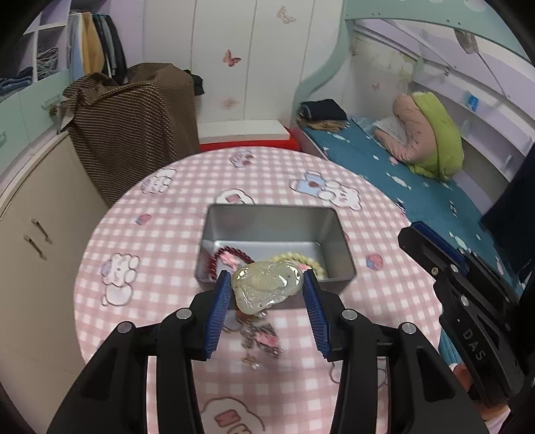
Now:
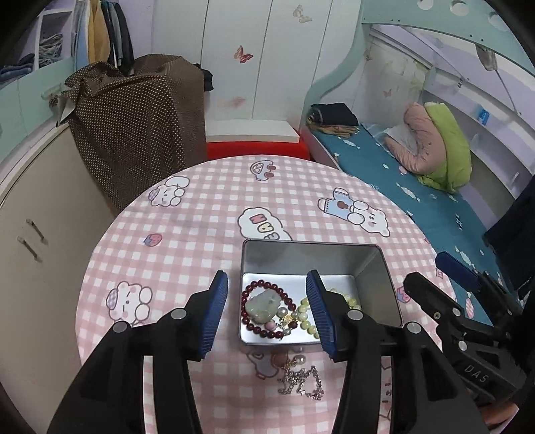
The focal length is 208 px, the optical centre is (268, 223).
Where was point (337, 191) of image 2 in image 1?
[310, 173]
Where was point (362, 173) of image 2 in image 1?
[351, 164]
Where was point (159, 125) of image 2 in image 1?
[152, 128]
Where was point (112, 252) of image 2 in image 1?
[108, 231]
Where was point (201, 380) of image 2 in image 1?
hidden
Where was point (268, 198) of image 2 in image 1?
[243, 181]
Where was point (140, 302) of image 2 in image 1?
[129, 268]
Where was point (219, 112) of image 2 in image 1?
[212, 114]
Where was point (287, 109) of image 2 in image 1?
[277, 108]
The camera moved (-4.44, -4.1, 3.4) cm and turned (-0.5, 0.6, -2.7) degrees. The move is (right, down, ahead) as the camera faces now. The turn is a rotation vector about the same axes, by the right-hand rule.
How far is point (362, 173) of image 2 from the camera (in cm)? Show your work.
Same point in image 1: (351, 164)
Lens distortion: too large to triangulate
Depth ~ 101.0 cm
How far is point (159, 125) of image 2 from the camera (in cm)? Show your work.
Same point in image 1: (152, 128)
Lens distortion: too large to triangulate
Depth ~ 59.7 cm
